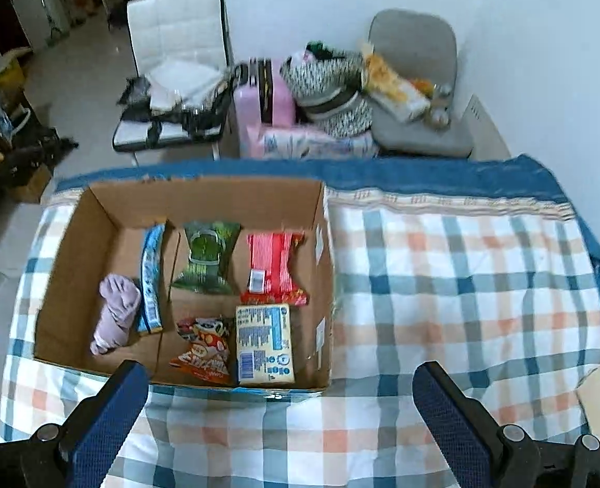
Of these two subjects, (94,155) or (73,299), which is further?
(94,155)

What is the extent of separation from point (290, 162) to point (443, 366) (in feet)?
1.343

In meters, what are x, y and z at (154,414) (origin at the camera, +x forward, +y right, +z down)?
(0.315, -0.173, 0.202)

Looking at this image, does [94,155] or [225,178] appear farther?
[94,155]

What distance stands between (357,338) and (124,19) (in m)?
3.857

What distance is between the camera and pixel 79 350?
0.340 meters

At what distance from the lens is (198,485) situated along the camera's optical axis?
0.280 metres

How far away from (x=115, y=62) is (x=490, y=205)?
9.497 feet

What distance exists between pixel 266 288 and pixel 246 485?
24.5cm

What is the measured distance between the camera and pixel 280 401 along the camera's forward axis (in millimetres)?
345

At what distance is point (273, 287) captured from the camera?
0.389m

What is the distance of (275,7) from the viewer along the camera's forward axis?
3.225 feet

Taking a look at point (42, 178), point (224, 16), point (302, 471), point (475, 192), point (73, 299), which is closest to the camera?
point (302, 471)

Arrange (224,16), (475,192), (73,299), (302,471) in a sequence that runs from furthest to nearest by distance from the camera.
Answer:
(224,16), (475,192), (73,299), (302,471)

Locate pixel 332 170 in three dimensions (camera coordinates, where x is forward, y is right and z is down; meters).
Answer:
(0.544, 0.056, -0.128)

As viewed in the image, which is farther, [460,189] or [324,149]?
[324,149]

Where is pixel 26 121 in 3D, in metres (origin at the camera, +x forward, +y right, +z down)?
(1.353, -1.690, -0.828)

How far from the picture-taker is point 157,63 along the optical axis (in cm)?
108.8

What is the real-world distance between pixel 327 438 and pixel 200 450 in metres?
0.152

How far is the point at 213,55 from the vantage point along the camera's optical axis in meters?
1.099

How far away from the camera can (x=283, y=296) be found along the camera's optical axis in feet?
1.297

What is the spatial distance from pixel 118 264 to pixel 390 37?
1203mm

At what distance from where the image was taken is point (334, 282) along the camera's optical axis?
0.319m
